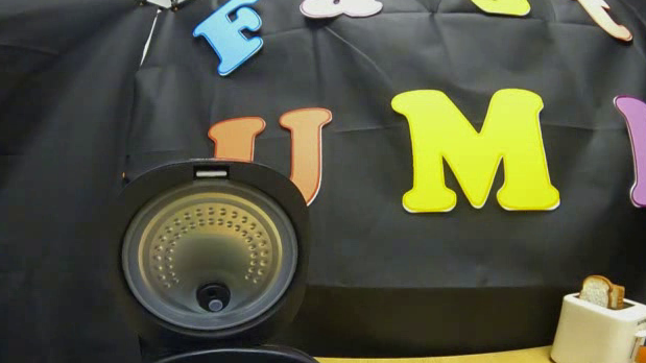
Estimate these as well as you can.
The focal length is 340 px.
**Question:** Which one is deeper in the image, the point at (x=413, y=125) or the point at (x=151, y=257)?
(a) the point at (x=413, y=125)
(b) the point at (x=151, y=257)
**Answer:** a

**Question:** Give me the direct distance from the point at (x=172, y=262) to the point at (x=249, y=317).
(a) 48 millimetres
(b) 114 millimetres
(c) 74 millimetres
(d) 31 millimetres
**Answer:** b

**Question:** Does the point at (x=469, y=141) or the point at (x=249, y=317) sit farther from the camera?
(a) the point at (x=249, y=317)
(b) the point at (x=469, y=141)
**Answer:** b

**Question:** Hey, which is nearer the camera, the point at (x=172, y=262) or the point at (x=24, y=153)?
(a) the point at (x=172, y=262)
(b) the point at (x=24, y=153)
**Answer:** a

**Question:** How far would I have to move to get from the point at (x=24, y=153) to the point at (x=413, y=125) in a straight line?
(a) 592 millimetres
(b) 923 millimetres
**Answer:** b

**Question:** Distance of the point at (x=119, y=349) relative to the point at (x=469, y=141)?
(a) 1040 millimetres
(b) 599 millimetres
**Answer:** a

